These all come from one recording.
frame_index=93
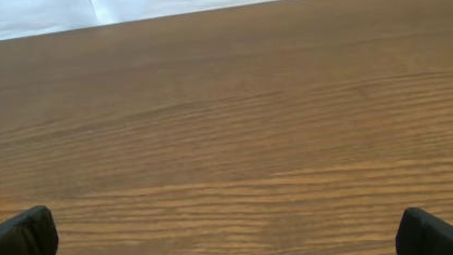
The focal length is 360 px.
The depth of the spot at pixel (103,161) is 14.2 in.
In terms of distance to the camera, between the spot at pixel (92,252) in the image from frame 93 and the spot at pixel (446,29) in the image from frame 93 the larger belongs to the spot at pixel (446,29) in the image from frame 93.
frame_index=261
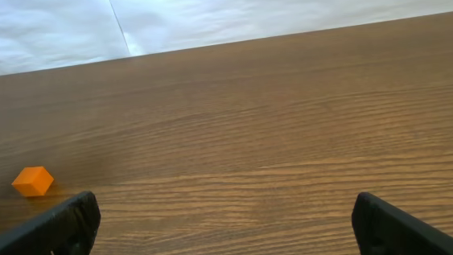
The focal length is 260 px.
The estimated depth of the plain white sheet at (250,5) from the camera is 22.2 in.
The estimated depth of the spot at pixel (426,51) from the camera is 18.6 in.
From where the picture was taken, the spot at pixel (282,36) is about 23.7 in away.
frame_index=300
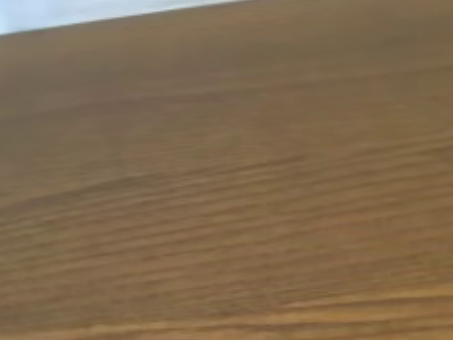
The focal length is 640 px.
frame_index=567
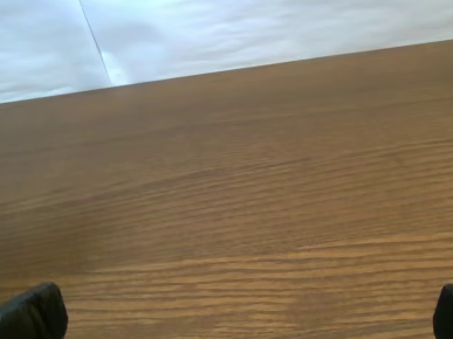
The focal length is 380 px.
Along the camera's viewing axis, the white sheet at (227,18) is 22.8 in out.
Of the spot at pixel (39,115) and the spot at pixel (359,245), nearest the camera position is the spot at pixel (359,245).
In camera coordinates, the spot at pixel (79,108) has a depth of 23.9 in.
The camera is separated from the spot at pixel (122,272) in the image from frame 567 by 12.8 in.
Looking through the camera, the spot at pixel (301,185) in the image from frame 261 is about 11.5 in away.
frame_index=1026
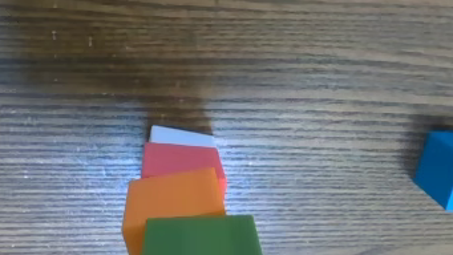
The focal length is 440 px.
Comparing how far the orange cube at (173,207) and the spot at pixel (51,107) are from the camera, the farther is the spot at pixel (51,107).
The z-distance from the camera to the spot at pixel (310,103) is 7.2 in.
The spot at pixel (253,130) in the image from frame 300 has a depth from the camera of 17.5 in.
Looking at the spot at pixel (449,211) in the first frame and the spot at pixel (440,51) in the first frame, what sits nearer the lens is the spot at pixel (449,211) in the first frame.
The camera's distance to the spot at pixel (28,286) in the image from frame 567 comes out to 13.0 in.
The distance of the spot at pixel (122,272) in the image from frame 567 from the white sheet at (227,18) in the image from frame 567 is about 16.2 in.
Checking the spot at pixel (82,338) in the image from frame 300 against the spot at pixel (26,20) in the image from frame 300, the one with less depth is the spot at pixel (82,338) in the image from frame 300.
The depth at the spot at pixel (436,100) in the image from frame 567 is 17.9 in.
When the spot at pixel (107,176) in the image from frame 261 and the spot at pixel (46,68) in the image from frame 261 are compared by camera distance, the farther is the spot at pixel (46,68) in the image from frame 261.
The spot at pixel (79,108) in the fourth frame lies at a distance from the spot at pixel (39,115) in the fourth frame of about 2.5 in.
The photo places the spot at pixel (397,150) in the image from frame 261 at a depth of 12.3 in.
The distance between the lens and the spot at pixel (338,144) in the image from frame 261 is 13.1 in.
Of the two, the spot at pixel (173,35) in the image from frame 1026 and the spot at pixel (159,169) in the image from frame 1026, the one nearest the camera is the spot at pixel (159,169) in the image from frame 1026.
